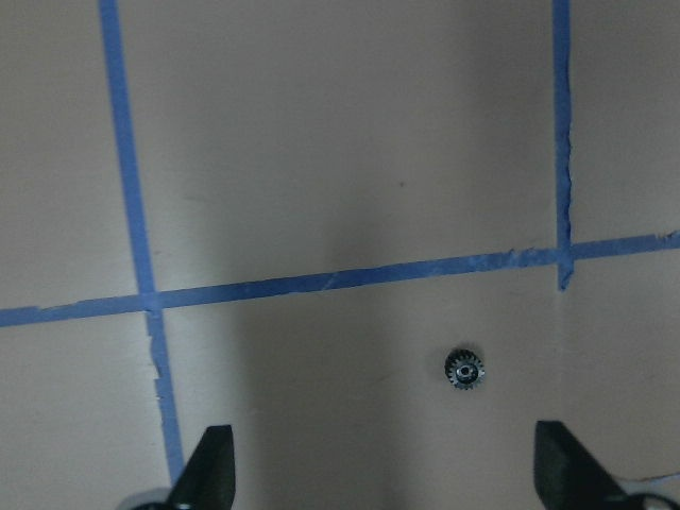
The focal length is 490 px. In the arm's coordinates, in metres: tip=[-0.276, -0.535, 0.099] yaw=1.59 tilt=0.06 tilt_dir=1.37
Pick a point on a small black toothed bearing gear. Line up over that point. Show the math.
Small black toothed bearing gear: at (465, 372)
Spot straight below the gripper: (353, 326)
Gap right in the picture ≈ 0.066 m
Gap up in the picture ≈ -0.029 m
Picture right, in the arm's axes = (cos(yaw), sin(yaw)) = (cos(1.59), sin(1.59)) = (-0.019, 1.000)
Picture up, in the arm's axes = (-sin(yaw), cos(yaw)) = (-1.000, -0.019)
Move = gap right × picture right + gap up × picture up = 0.066 × (-0.019, 1.000) + (-0.029) × (-1.000, -0.019) = (0.028, 0.067) m
Goal = tip + move = (-0.276, -0.535) + (0.028, 0.067) = (-0.248, -0.468) m
Distance to move = √(0.028² + 0.067²) = 0.073 m
Lined up before the move (within 0.02 m)? 0.073 ≥ 0.02, so no
